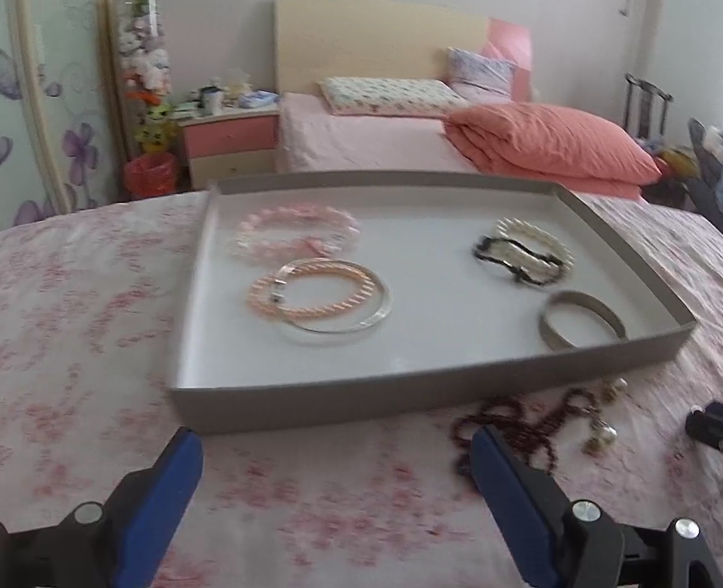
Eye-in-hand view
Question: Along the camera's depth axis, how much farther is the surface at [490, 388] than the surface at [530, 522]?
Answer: 10.8 centimetres.

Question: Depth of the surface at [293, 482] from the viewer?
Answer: 15.0 centimetres, roughly.

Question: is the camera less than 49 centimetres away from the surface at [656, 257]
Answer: Yes

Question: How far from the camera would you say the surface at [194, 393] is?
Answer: I'd estimate 14.1 centimetres.

